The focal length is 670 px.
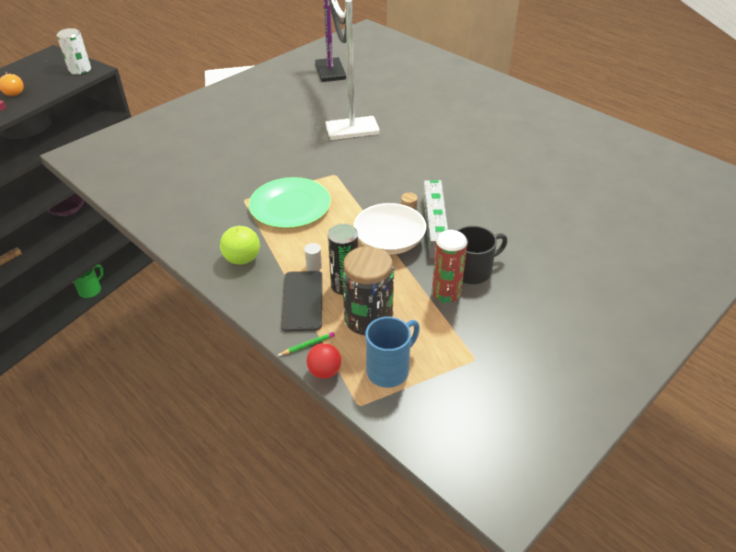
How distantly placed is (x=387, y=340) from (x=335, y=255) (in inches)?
7.08

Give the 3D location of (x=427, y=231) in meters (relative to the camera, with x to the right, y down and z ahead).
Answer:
(0.120, -0.090, 1.345)

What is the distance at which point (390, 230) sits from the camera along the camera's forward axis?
53.45 inches

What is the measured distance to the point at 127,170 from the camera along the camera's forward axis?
152.9 centimetres

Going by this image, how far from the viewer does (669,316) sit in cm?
118.5

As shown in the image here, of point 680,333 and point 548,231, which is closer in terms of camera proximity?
point 680,333

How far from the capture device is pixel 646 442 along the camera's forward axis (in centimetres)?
195.3

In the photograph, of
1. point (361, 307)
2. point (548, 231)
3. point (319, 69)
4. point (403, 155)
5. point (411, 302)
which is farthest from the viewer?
point (319, 69)

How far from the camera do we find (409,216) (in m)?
1.36

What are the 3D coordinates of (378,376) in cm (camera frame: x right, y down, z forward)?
(1.7, 16.1, 106.1)

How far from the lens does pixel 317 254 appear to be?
1.25 m

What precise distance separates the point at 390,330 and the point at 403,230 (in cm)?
33.2

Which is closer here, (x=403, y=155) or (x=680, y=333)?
(x=680, y=333)

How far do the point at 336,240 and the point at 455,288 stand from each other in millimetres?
231

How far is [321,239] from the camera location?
1.34 m

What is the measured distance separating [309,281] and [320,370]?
0.777 ft

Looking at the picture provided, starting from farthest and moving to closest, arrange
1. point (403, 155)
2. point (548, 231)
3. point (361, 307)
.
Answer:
point (403, 155) > point (548, 231) > point (361, 307)

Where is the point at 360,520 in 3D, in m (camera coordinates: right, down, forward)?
(-0.021, 0.655, 1.786)

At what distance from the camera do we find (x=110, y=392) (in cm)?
210.0

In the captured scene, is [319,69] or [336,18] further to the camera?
[319,69]

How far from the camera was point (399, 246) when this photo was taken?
4.338 feet

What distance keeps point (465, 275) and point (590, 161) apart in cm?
52.2

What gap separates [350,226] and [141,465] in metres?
1.16
